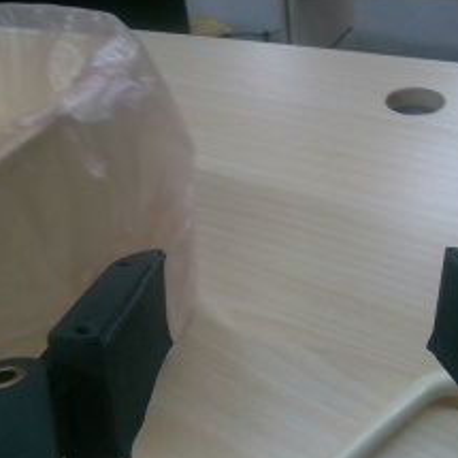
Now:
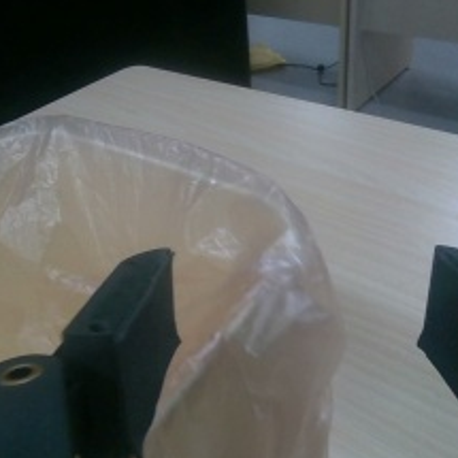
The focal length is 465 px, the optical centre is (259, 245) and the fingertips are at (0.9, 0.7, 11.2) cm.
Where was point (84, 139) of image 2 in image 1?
out of view
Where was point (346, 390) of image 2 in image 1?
[244, 254]
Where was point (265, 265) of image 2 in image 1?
[94, 63]
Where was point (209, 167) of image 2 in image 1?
[64, 16]
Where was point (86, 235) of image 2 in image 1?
out of view
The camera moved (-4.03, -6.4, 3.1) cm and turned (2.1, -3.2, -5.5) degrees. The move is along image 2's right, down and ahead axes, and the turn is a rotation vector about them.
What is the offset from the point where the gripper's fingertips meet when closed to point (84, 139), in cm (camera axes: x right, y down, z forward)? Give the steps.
Match in image 1: out of view, so can't triangulate
Depth: about 19.9 cm
Right of the camera = (x - centre x) * depth / focal length = (84 - 259) * 19.9 / 465 = -7.5 cm
Down from the camera = (y - centre y) * depth / focal length = (139 - 245) * 19.9 / 465 = -4.5 cm
Offset = (right, down, depth) - fingertips = (-7.5, -4.5, 19.9) - (0.9, 0.7, 11.2) = (-8.4, -5.2, 8.7) cm
Between the fingers? no
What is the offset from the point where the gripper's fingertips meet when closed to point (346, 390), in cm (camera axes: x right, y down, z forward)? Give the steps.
Match in image 1: (244, 254)
Lens distortion: small
With the camera's turn undone = (244, 254) rotated by (-2.1, 3.2, 5.5) degrees = (268, 271)
Parallax in y = 271 - 390 = -119 px
Pixels from centre = 271 - 245 = 26 px
Depth = (focal length * move down - pixels from centre * move ahead) / parallax = (465 * (-6.4) - 26 * 3.1) / (-119) = (-2976 - 80.6) / (-119) = -3056.6 / (-119) = 25.7 cm
Right of the camera = (x - centre x) * depth / focal length = (346 - 259) * 25.7 / 465 = 4.8 cm
Down from the camera = (y - centre y) * depth / focal length = (390 - 245) * 25.7 / 465 = 8.0 cm
Offset = (right, down, depth) - fingertips = (4.8, 8.0, 25.7) - (0.9, 0.7, 11.2) = (3.9, 7.3, 14.5) cm
Between the fingers? no
